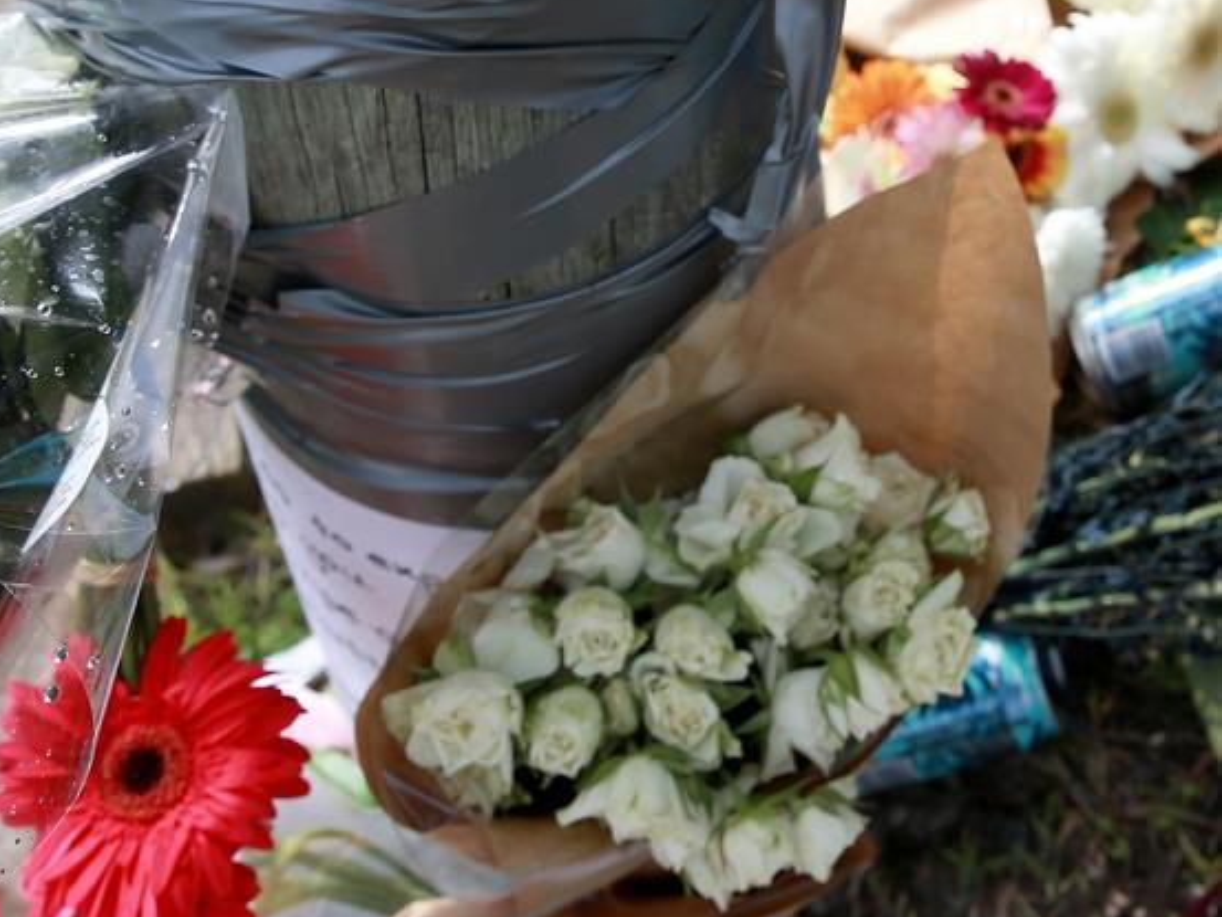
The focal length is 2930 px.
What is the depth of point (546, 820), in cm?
102.5
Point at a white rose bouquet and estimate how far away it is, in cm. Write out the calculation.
Location: (710, 655)
Edge pixels: (440, 783), (984, 522)
Apparent size = sqrt((984 - 440)^2 + (783 - 522)^2) = 603 px
Physical size: about 20.7 cm
Distance = focal length * physical size / apparent size = 2930 * 20.7 / 603 = 100.6 cm
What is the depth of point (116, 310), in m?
0.94
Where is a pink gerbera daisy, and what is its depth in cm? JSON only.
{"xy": [171, 789], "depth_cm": 95.4}
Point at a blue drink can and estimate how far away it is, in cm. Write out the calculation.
Location: (973, 719)
Edge pixels: (862, 792), (1050, 666)
Apparent size = sqrt((1050 - 862)^2 + (792 - 666)^2) = 226 px
Physical size: about 10.0 cm
Distance = focal length * physical size / apparent size = 2930 * 10.0 / 226 = 129.6 cm
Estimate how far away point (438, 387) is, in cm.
102.2
